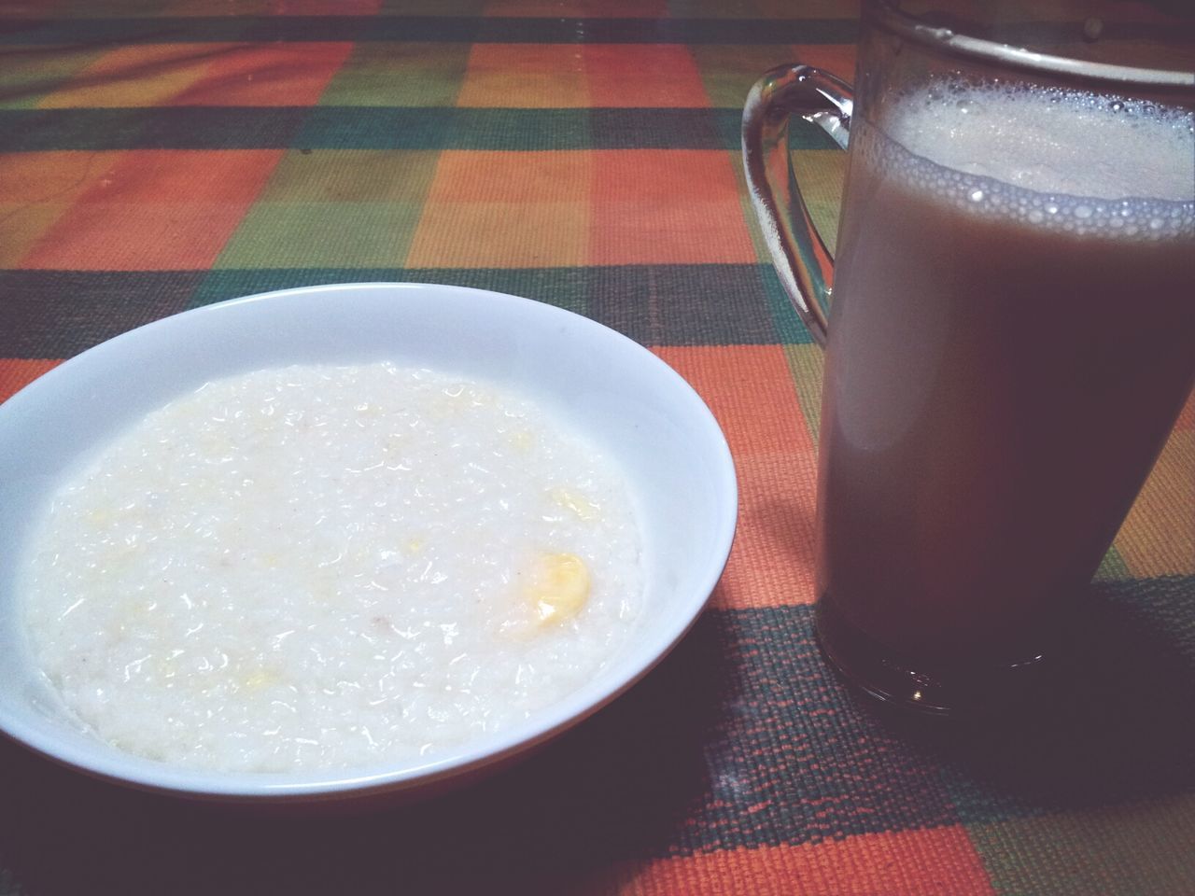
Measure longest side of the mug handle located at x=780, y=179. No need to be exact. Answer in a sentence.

The maximum extent of the mug handle located at x=780, y=179 is roughly 7 cm.

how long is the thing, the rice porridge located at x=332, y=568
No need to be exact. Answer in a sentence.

The length of the rice porridge located at x=332, y=568 is about 14 cm.

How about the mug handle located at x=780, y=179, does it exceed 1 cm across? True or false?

True.

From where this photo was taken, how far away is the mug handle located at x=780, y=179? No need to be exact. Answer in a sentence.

Judging by eye, the mug handle located at x=780, y=179 is 34 cm from the camera.

